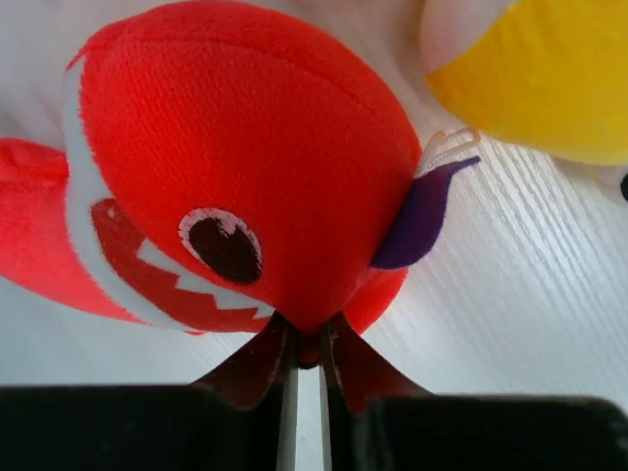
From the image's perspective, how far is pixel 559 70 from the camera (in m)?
0.103

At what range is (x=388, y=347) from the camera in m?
0.203

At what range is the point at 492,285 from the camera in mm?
184

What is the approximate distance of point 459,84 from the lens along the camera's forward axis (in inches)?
4.85

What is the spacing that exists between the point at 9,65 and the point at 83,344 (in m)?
0.151

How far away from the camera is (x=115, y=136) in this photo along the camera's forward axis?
106 mm

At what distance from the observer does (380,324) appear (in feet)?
0.658

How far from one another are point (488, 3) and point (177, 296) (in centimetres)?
11.8

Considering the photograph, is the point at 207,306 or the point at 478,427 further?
the point at 207,306

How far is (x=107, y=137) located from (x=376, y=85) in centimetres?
6.9

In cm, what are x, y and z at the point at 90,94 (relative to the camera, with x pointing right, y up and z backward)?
(-5.4, 3.4, -10.4)

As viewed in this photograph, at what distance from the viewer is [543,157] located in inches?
6.52

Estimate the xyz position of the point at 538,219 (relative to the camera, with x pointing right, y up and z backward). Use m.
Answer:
(0.091, 0.006, -0.172)

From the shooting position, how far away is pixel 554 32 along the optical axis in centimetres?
9.9

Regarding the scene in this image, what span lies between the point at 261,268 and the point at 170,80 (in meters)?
0.051

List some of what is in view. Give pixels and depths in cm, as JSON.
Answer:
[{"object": "yellow toy", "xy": [562, 67], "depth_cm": 10.3}]

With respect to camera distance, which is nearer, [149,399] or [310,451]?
[149,399]

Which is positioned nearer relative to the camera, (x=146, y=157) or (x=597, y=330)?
(x=146, y=157)
